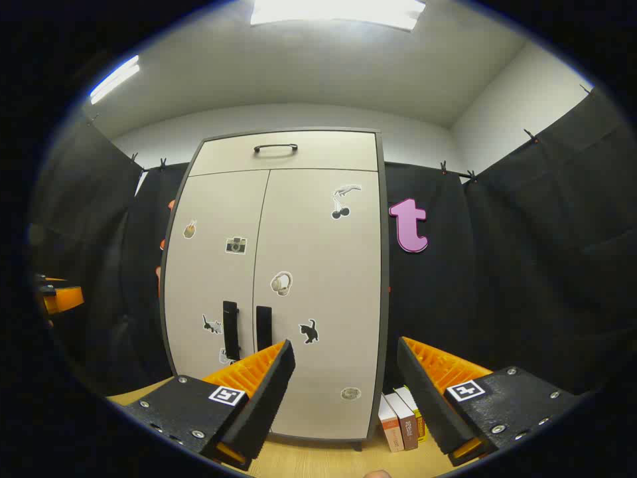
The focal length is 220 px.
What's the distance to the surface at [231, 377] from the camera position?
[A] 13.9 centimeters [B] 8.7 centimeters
B
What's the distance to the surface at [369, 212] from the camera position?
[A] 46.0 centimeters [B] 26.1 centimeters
A
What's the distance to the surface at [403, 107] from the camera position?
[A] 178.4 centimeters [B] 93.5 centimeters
A
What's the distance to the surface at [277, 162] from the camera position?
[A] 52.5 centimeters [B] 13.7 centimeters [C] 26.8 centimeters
A
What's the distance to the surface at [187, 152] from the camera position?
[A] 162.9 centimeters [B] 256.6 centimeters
A
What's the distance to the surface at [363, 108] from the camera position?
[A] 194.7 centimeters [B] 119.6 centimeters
A
